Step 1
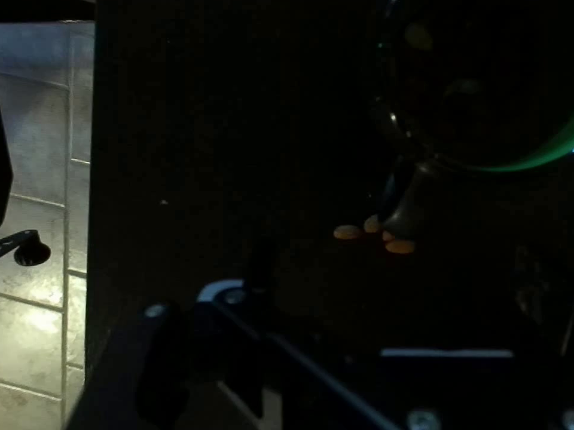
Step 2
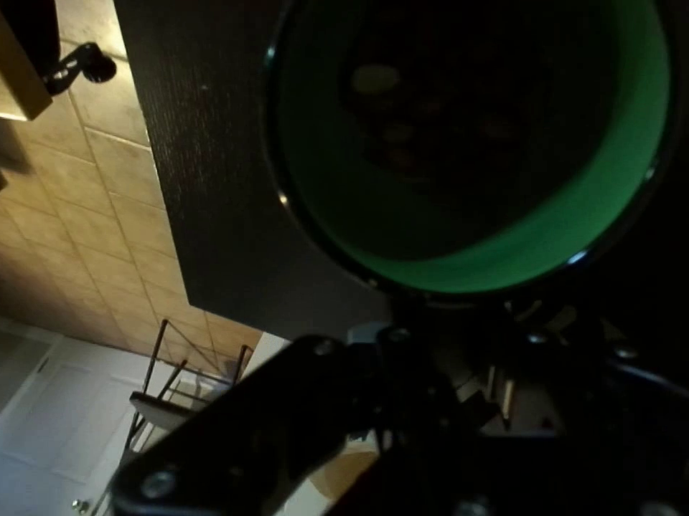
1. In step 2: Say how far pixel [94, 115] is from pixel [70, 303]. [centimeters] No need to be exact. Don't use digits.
one hundred ninety-one centimetres
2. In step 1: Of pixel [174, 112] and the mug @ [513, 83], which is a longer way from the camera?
pixel [174, 112]
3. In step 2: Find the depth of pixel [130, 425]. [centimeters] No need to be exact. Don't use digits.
three hundred thirty-four centimetres
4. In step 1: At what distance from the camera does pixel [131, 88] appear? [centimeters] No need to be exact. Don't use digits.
twenty-eight centimetres
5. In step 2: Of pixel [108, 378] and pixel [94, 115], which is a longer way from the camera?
pixel [108, 378]
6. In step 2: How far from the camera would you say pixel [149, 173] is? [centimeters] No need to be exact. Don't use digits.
one hundred seventy-nine centimetres
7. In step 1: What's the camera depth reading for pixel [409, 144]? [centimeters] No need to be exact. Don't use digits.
sixteen centimetres
